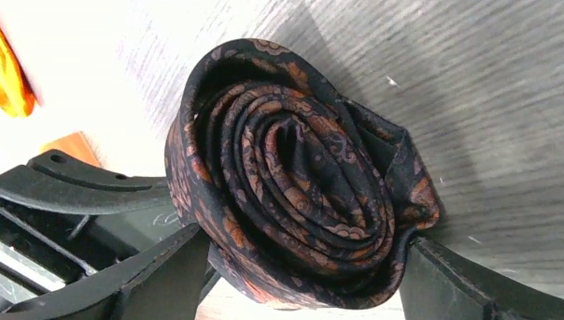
> Looking at this photo, what's the depth of the point at [501, 15], in centimeters? Use a full sentence.
In this image, the depth of the point at [501, 15] is roughly 8.1 cm.
> Looking at this photo, what's the depth of the point at [75, 184], in centimeters? Use a full sentence.
In this image, the depth of the point at [75, 184] is roughly 18.9 cm.
> Looking at this photo, what's the depth of the point at [147, 235], in centimeters? Use a full sentence.
In this image, the depth of the point at [147, 235] is roughly 18.3 cm.
